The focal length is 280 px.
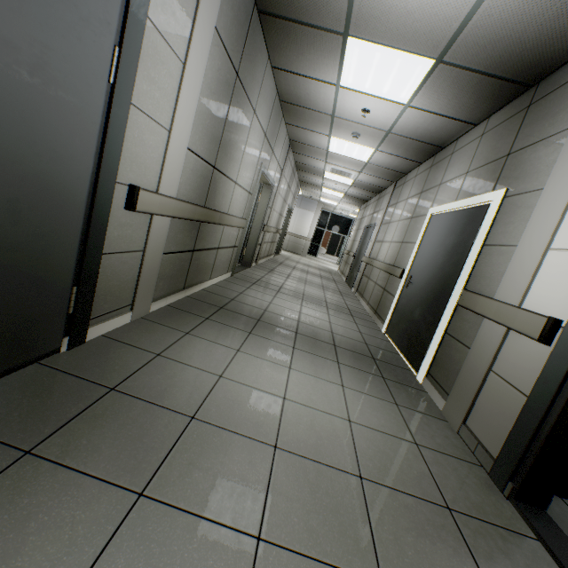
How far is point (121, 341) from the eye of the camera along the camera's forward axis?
2170 mm

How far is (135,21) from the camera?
157cm

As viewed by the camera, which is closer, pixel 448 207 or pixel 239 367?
pixel 239 367

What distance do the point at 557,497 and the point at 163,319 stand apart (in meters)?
3.34

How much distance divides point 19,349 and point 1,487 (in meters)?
0.75

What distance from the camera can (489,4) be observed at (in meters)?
2.22

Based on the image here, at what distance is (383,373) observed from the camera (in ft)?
10.3

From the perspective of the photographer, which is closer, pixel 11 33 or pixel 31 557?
pixel 31 557

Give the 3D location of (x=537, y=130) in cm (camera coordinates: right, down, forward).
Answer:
(235, -142, 264)

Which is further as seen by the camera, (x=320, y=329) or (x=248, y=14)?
(x=320, y=329)

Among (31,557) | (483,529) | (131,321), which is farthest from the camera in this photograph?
(131,321)

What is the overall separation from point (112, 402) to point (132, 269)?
1136 millimetres

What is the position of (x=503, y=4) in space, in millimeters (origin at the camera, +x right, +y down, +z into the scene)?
(1690, -2148, 2186)

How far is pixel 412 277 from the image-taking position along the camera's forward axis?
4.44 meters

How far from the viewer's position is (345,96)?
4203 millimetres

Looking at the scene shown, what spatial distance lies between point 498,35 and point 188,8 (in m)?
2.58

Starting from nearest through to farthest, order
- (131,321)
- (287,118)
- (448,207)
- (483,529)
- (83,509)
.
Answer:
(83,509) < (483,529) < (131,321) < (448,207) < (287,118)

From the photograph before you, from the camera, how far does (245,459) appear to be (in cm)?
146

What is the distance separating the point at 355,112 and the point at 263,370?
14.3 ft

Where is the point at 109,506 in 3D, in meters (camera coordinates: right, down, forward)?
(-0.65, 0.83, 1.07)

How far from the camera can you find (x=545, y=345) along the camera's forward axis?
186cm

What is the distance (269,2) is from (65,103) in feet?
8.78

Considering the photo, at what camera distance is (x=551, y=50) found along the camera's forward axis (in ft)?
7.99
